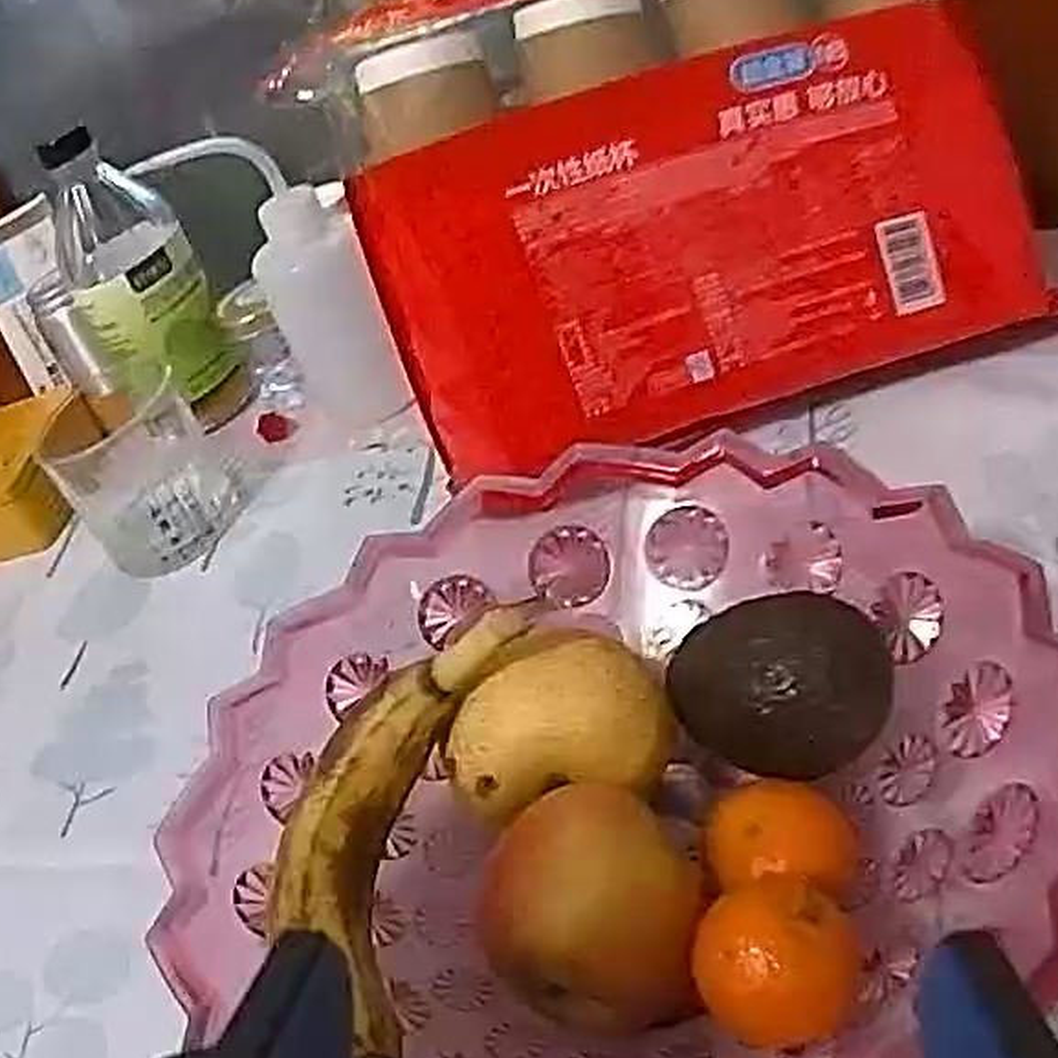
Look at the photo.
**Question:** Of the apple or the spotted banana, which one would someone be wrong to call the one on the left in this photo?
**Answer:** The apple.

**Question:** If someone looked at this image through the back of the sheet, on which side of the apple would they see the avocado, right or left?
**Answer:** Left.

**Question:** Turn the photo upside down with a half-turn. Is the spotted banana then to the right or left of the avocado?
**Answer:** Right.

**Question:** Suppose the arm on whichever side of the frame is closer handles the pink fruit bowl located at <1018, 569>. Is that the left-side arm?
**Answer:** No.

**Question:** If you read the image row by row starting at the top edge, which of the avocado or the apple comes up first?
**Answer:** The avocado.

